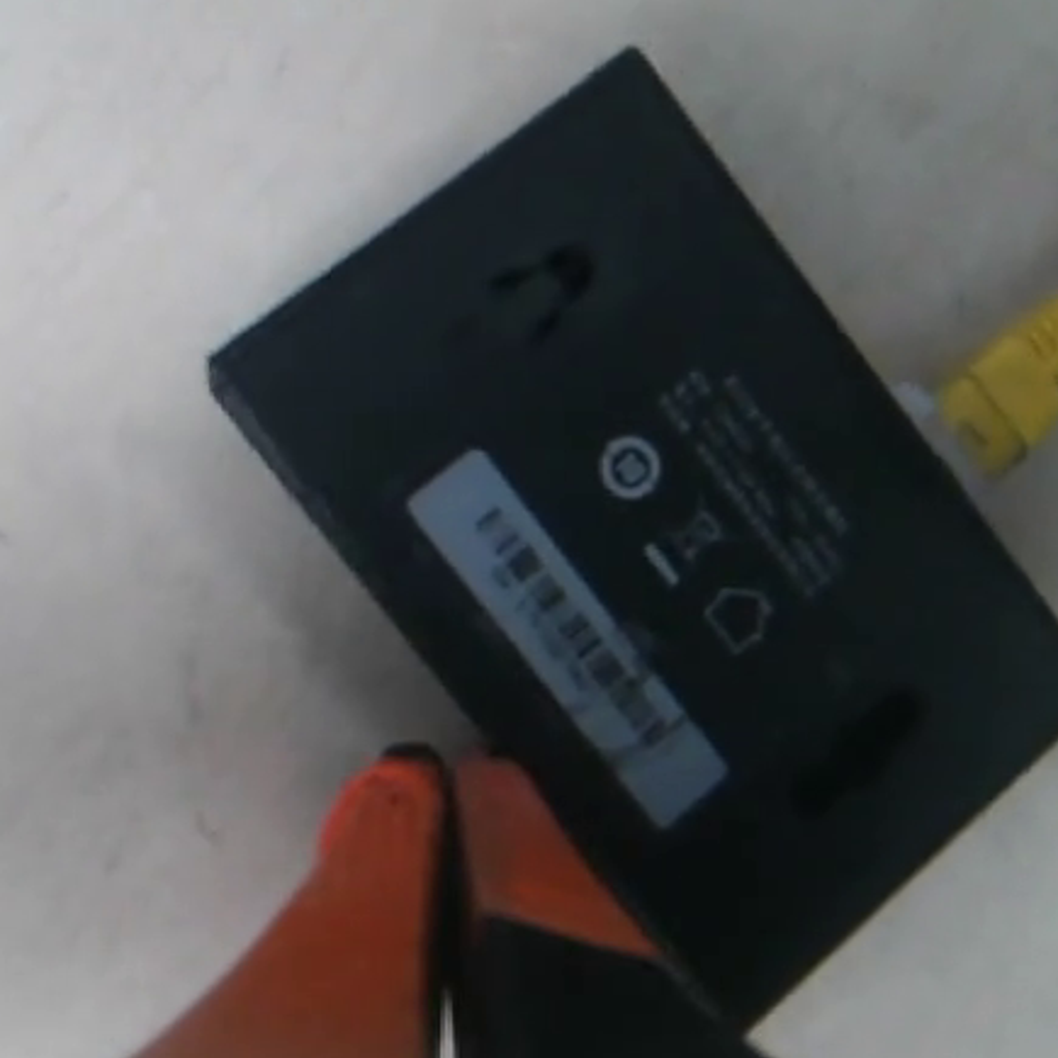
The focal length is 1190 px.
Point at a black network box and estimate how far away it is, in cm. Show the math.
Position in the image: (643, 470)
Opposite edges: (418, 210), (909, 876)
Span in pixels = √((909 − 418)² + (876 − 210)²) = 827 px
True span ≈ 7.6 cm
Distance = focal length × true span / span in pixels = 1190 × 7.6 / 827 = 10.9 cm
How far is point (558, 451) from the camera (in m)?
0.11
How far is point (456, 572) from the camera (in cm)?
10.7
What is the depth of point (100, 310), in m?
0.12
